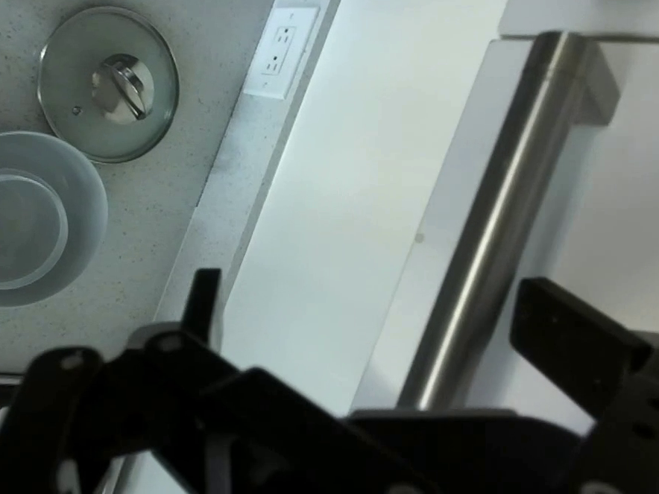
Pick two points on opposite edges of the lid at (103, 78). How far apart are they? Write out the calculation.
Actual size ≈ 17.0 cm
Endpoints: (48, 39), (169, 126)
Size in pixels = √((169 - 48)² + (126 - 39)²) = 149 px
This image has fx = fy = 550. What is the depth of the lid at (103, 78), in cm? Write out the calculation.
Depth = focal length · actual size / size in pixels = 550 · 17.0 / 149 = 62.8 cm
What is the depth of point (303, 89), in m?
0.717
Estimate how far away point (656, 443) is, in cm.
8.0
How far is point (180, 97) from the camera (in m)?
0.701
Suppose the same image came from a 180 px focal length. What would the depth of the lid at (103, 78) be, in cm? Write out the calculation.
Depth = focal length · actual size / size in pixels = 180 · 17.0 / 149 = 20.5 cm
